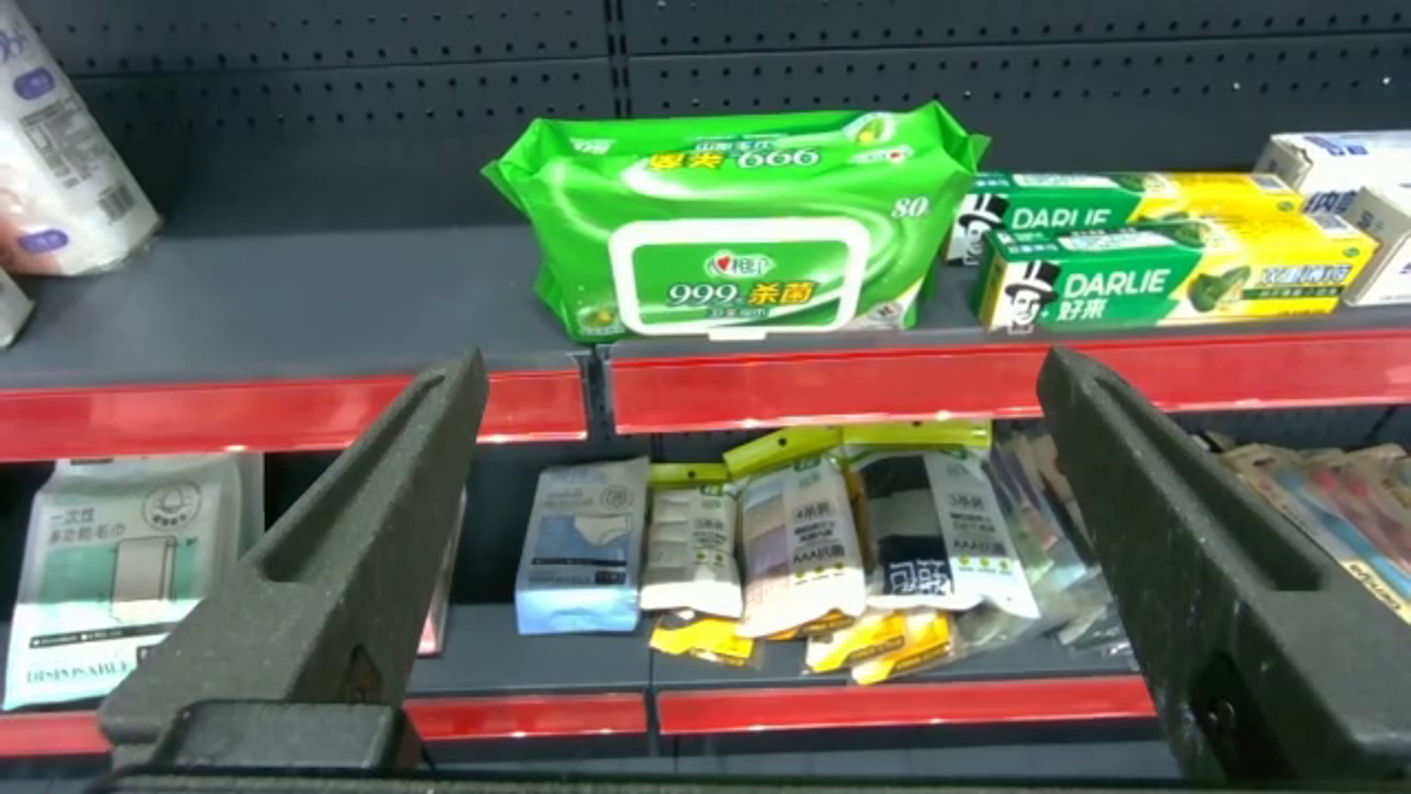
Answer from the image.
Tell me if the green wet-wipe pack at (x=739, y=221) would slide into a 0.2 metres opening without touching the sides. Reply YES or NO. YES.
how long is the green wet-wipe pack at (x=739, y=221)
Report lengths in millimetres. 185 millimetres.
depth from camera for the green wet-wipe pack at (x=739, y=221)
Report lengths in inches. 12.2 inches.
